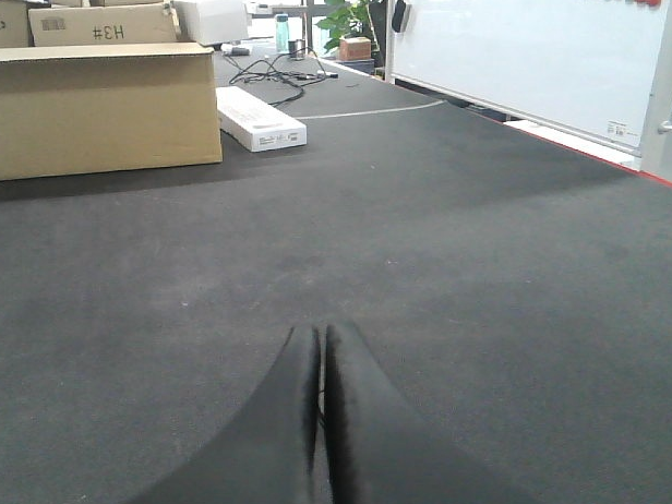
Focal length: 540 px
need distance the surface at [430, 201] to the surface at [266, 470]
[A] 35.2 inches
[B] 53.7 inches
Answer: A
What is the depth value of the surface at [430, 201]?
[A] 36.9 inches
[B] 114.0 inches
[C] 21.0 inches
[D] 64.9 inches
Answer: A
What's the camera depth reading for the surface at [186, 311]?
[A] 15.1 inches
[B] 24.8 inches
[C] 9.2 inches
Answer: B
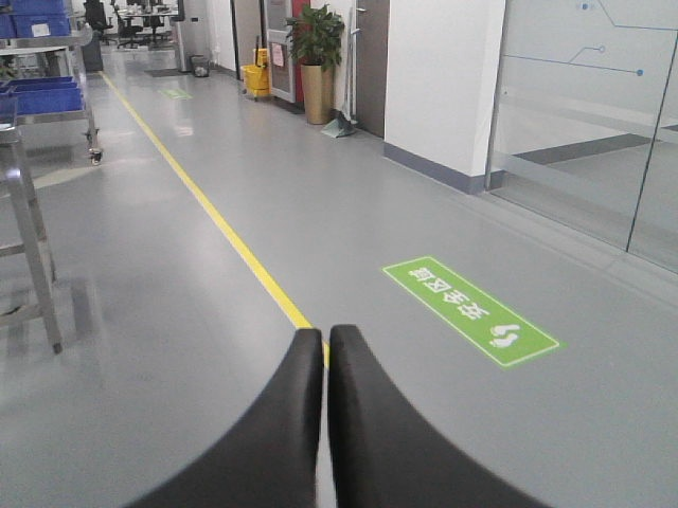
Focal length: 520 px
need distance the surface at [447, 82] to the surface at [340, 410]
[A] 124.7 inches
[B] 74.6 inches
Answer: A
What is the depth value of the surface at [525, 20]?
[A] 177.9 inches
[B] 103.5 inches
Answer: B
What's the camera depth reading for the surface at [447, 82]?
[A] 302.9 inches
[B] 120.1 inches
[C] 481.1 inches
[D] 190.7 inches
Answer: B
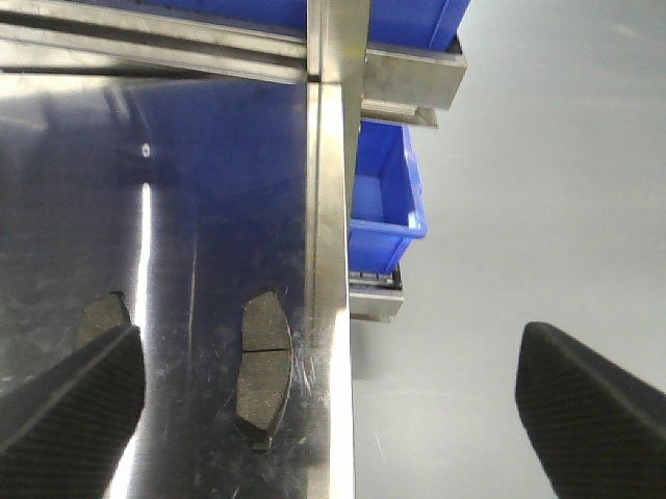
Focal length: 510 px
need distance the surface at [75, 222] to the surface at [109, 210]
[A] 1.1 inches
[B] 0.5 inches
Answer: A
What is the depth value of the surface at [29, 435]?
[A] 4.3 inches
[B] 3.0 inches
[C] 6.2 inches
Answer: B
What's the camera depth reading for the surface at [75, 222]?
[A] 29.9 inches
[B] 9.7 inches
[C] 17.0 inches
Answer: C
